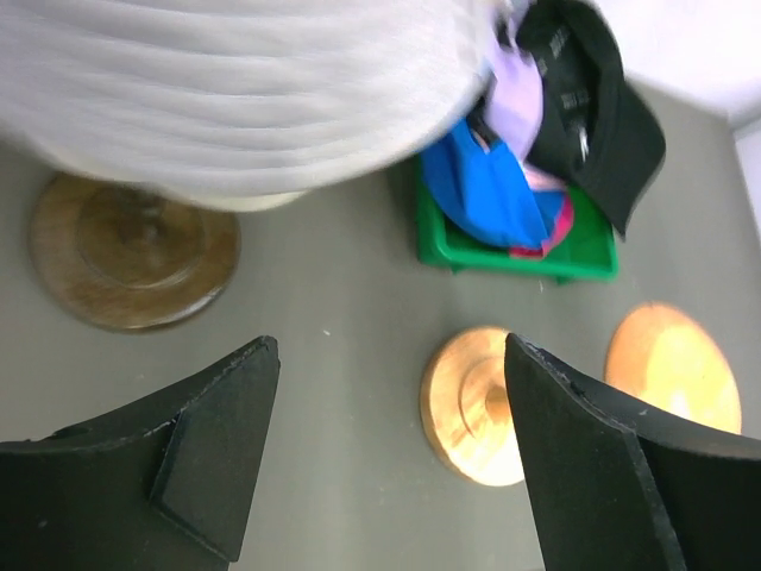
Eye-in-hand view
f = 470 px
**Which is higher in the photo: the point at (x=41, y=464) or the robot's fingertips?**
the robot's fingertips

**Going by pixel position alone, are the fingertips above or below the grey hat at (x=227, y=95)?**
below

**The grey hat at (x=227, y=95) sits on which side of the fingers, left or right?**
left

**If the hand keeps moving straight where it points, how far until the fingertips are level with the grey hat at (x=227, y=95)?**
~12 mm

